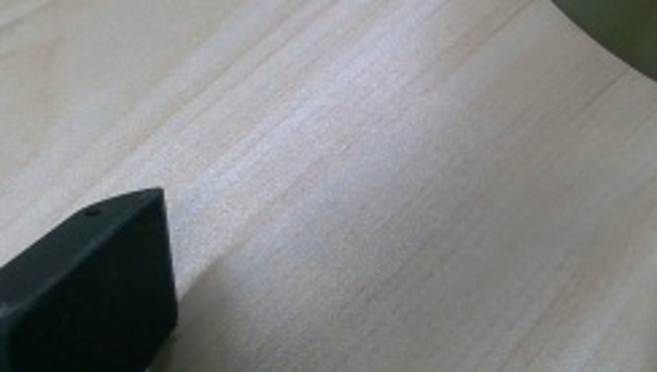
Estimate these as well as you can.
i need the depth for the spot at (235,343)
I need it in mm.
99

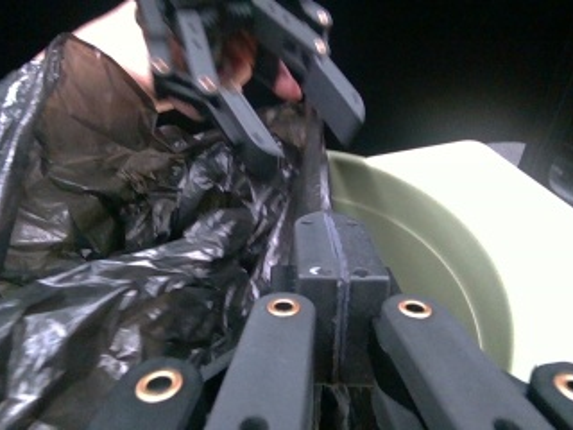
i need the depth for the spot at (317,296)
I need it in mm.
77

